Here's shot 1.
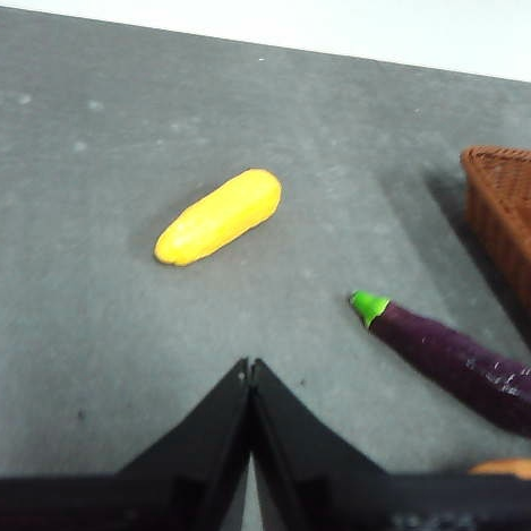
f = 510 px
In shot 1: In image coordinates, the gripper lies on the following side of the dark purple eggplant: left.
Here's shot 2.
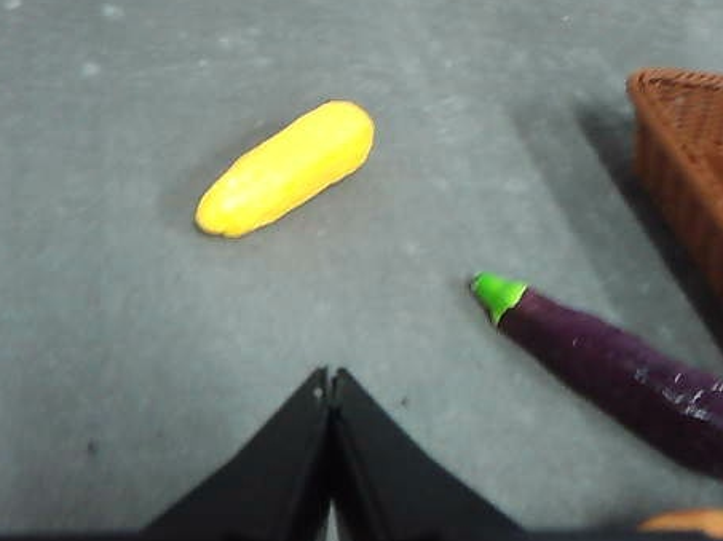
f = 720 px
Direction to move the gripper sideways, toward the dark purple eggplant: right.
